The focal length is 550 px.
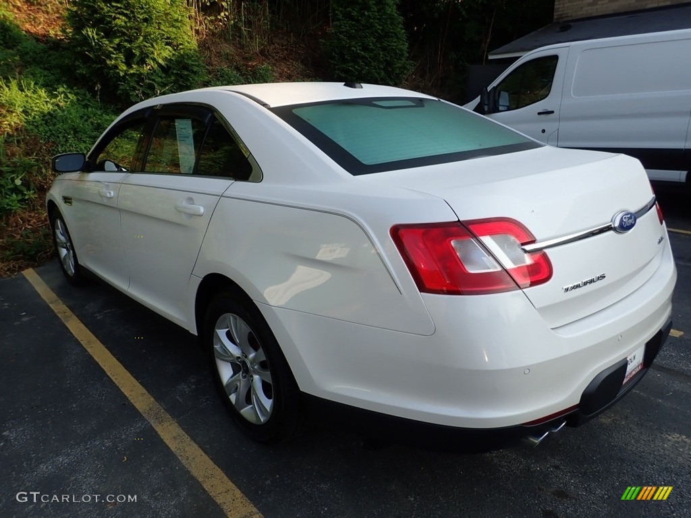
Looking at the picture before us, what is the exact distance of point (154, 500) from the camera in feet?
7.66

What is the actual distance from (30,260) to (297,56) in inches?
311

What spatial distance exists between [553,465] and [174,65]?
7987mm

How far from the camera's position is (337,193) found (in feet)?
6.76

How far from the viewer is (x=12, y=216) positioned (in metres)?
6.68

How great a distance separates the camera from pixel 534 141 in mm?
2881

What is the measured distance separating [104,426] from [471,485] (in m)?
1.88

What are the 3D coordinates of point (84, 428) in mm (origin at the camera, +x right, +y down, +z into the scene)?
(-1361, 886, 2869)

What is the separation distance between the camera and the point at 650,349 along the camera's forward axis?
7.42 feet

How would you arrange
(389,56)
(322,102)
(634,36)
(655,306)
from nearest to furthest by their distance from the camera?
(655,306) < (322,102) < (634,36) < (389,56)

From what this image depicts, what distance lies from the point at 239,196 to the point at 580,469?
191 cm

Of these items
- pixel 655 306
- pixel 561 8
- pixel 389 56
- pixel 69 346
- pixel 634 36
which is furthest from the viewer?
pixel 561 8

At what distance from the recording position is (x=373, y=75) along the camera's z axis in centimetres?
1065

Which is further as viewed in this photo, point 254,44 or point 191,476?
point 254,44

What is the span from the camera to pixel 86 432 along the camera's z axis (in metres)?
2.83

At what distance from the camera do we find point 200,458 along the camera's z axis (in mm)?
2592

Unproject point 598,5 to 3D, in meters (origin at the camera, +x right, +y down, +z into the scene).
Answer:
(5.87, -5.91, 12.78)

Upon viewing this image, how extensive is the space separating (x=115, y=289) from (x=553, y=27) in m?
12.7

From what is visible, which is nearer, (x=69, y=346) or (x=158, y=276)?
(x=158, y=276)

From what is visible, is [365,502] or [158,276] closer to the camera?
[365,502]

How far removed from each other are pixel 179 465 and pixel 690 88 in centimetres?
621

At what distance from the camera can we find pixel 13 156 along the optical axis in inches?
282

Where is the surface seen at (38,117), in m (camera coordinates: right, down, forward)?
(-4.37, -2.01, 7.82)
